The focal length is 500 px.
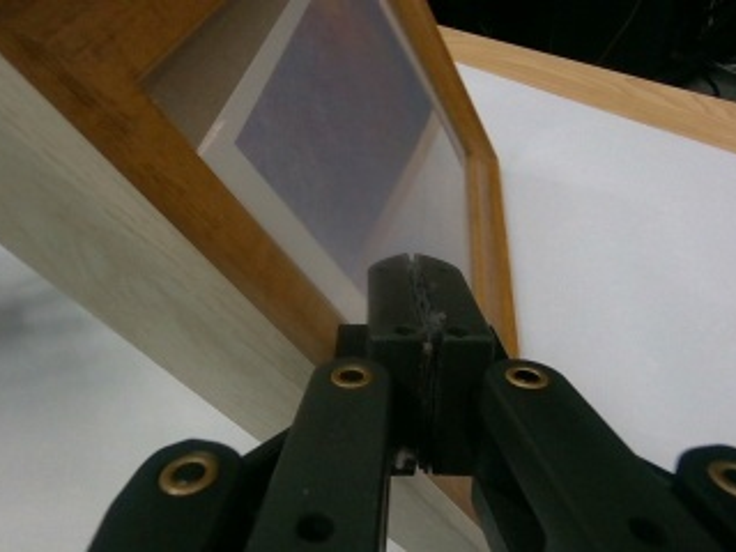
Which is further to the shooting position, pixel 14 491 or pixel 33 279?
pixel 33 279

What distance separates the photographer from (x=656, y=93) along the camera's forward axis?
410 millimetres

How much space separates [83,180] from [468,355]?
62 mm

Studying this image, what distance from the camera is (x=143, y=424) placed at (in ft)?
0.74

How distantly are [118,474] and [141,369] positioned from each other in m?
0.06

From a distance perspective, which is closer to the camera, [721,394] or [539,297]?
[721,394]

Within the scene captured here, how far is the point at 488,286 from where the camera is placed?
23.8 cm

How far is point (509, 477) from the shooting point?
0.226 feet

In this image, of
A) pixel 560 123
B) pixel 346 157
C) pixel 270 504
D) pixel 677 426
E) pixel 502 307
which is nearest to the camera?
pixel 270 504

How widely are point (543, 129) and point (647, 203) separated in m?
0.10

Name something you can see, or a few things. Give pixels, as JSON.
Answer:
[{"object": "glass", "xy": [334, 127]}]

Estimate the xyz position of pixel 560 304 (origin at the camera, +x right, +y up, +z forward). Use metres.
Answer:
(0.093, -0.014, 0.243)

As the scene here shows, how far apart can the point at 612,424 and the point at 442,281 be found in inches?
5.39

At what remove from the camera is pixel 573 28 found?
1.39m

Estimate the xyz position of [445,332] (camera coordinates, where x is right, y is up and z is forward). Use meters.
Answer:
(0.012, -0.009, 0.079)

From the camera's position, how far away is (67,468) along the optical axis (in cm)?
21.5

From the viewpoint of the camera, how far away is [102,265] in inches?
3.19

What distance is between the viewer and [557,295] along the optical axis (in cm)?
24.7
